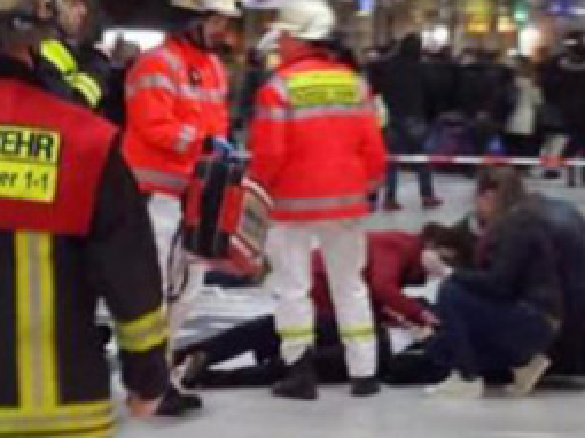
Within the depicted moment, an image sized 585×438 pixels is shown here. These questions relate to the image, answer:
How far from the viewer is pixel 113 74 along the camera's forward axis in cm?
1043

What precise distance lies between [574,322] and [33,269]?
6658mm

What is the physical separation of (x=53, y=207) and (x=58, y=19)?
0.58 m

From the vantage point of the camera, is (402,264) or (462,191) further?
(462,191)

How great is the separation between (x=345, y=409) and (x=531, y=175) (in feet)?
64.5

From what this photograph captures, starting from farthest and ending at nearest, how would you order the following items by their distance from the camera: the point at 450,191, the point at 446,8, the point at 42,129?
the point at 446,8, the point at 450,191, the point at 42,129

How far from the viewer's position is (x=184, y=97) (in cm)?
994

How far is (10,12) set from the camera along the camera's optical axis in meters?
4.76

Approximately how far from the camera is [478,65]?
28314 mm

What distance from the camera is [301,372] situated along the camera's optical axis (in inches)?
420

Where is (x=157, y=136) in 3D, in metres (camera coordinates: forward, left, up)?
(9.86, 0.54, 0.33)

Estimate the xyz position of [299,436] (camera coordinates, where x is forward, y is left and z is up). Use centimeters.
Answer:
(965, -3, -86)

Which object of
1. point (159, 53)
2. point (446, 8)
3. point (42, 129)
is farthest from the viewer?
point (446, 8)

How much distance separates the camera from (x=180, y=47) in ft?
33.0

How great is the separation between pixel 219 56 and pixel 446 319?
1582mm

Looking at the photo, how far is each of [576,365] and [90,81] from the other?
3.19m

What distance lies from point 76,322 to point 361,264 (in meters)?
6.16

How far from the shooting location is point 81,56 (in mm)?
9246

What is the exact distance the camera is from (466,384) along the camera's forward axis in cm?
1084

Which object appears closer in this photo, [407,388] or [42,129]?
[42,129]

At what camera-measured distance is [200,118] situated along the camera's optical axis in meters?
10.0

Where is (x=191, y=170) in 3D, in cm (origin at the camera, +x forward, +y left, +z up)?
(994, 41, 19)

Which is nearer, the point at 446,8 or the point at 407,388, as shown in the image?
the point at 407,388
